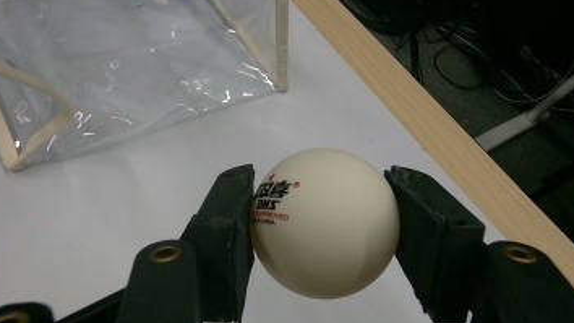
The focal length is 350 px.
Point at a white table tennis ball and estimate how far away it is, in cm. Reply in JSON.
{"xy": [338, 226], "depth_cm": 7.8}
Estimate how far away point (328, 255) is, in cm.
7.8
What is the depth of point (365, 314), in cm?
26.3
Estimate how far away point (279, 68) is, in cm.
34.4
